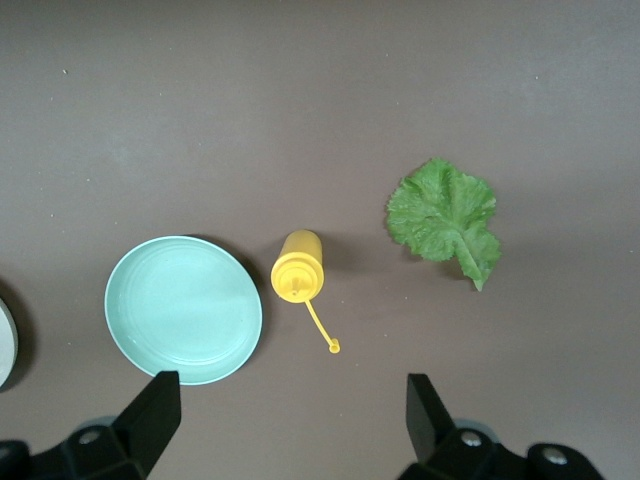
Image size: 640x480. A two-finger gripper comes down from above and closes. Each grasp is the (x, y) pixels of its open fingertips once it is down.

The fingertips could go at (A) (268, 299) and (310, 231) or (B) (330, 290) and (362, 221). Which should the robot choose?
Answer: A

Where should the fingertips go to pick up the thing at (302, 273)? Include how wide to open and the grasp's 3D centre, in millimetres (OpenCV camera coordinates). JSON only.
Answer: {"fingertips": [[277, 300], [333, 256]], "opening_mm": 70, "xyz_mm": [-17, 35, 366]}

